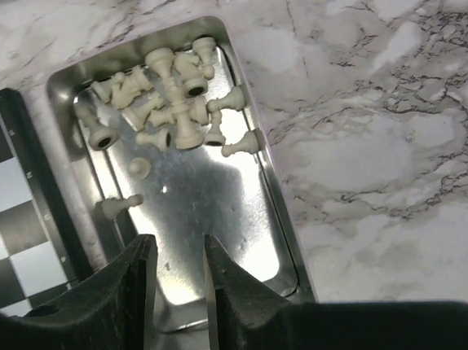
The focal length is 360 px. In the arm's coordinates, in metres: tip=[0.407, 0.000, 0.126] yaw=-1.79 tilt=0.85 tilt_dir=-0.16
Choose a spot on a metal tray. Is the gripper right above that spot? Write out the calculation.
Metal tray: pixel (211, 194)
Where the gripper would land: (195, 220)
Offset right in the image ≈ 0.012 m
Offset up in the image ≈ 0.019 m
Image right, in the arm's axes = (cos(yaw), sin(yaw)) = (cos(-1.79), sin(-1.79)) = (-0.217, -0.976)
Image up, in the arm's axes = (-sin(yaw), cos(yaw)) = (0.976, -0.217)
Move = offset right × image right + offset up × image up = 0.012 × (-0.217, -0.976) + 0.019 × (0.976, -0.217) = (0.016, -0.016) m
New position = tip + move = (0.407, 0.000) + (0.016, -0.016) = (0.423, -0.016) m
Distance to move = √(0.016² + (-0.016)²) = 0.023 m
Lined up (within 0.02 m)? 0.023 ≥ 0.02, so no
